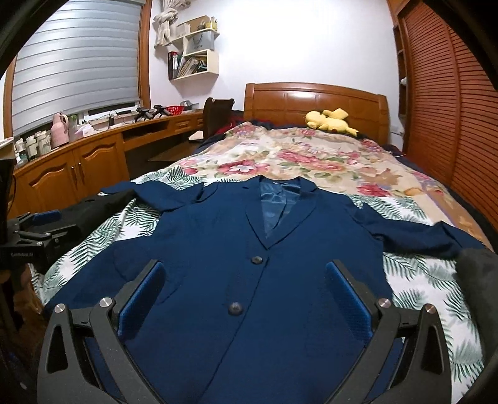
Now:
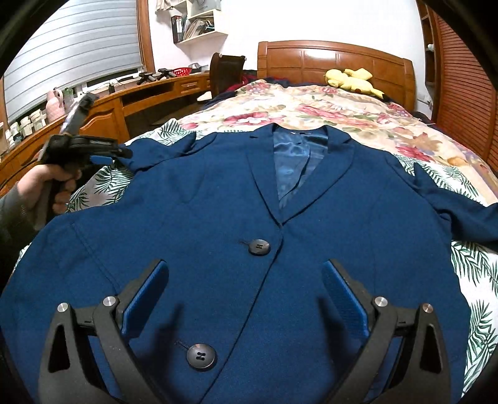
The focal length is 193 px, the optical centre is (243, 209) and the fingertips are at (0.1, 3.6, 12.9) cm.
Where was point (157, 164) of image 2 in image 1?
[180, 208]
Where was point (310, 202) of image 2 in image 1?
[287, 234]
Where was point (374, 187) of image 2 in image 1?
[327, 223]
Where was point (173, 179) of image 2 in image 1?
[192, 219]
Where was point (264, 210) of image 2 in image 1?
[255, 239]
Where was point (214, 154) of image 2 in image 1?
[220, 203]
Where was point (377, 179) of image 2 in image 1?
[332, 217]
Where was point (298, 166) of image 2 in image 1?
[278, 211]
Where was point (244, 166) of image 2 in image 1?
[242, 212]
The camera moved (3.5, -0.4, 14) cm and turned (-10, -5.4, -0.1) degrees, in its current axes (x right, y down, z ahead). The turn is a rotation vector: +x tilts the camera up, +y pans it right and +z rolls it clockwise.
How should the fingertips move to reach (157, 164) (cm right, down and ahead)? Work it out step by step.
Match in image 1: (180, 208)
Lens distortion: too large to triangulate
Estimated depth ≈ 28.8 cm
Right of the camera ≈ -14.2 cm
Down from the camera ≈ -7.4 cm
Offset = (right, down, depth) − fingertips = (-14.2, -7.4, 28.8) − (0.1, 3.6, 12.9) = (-14.3, -11.0, 15.9) cm
Is that point where the fingertips would close? no
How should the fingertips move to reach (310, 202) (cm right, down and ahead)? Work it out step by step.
Match in image 1: (287, 234)
Lens distortion: small
Corrected for the turn = (287, 234) rotated by (10, 5.4, 0.1) degrees = (306, 200)
Shift in x = 306 − 310 = -4 px, too small to triangulate
Estimated depth ≈ 20.7 cm
Right of the camera ≈ 7.5 cm
Down from the camera ≈ -0.8 cm
Offset = (right, down, depth) − fingertips = (7.5, -0.8, 20.7) − (0.1, 3.6, 12.9) = (7.4, -4.4, 7.8) cm
Is that point where the fingertips would close? no
